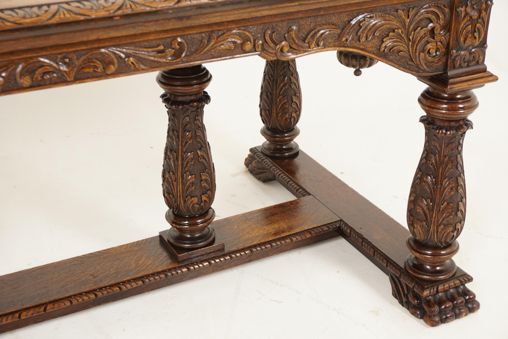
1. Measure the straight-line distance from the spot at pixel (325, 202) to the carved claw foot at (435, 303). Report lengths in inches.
about 17.0 in
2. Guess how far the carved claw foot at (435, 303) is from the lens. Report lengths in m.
about 2.080 m
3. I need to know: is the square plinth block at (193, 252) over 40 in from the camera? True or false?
true
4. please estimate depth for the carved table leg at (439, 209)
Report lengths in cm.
about 201.5 cm
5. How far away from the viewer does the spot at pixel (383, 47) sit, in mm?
about 1827 mm
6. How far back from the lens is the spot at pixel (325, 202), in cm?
about 238.2 cm
